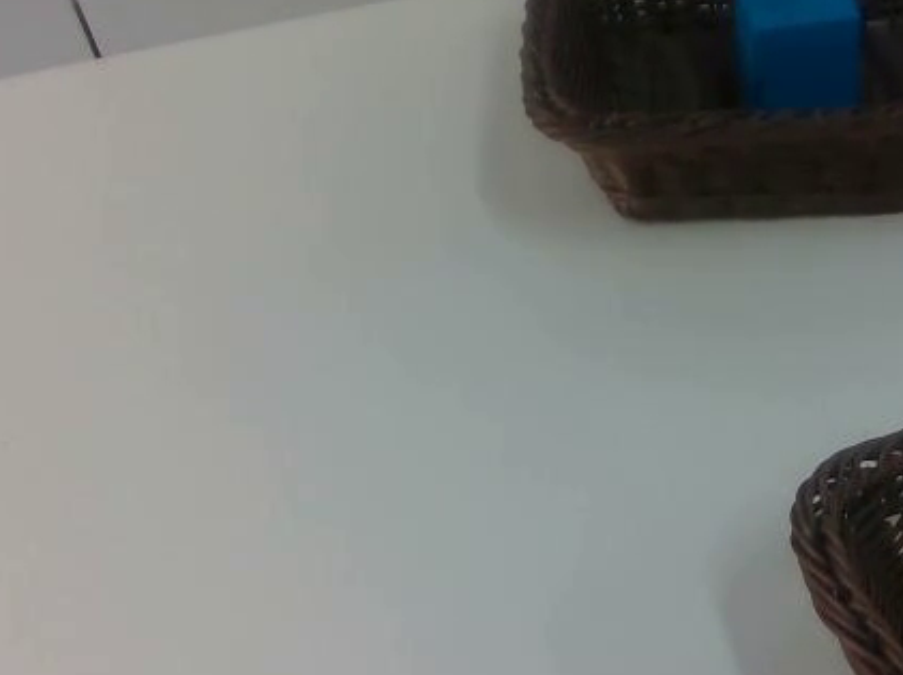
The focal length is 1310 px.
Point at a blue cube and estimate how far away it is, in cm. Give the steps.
Pixel: (801, 31)
Endpoints: (736, 34), (861, 34)
Span in pixels = 861 - 736 = 125 px
Physical span ≈ 5.6 cm
Depth = focal length × physical span / span in pixels = 1310 × 5.6 / 125 = 58.7 cm
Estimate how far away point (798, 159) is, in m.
0.56
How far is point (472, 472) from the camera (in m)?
0.52
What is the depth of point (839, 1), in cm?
59.4
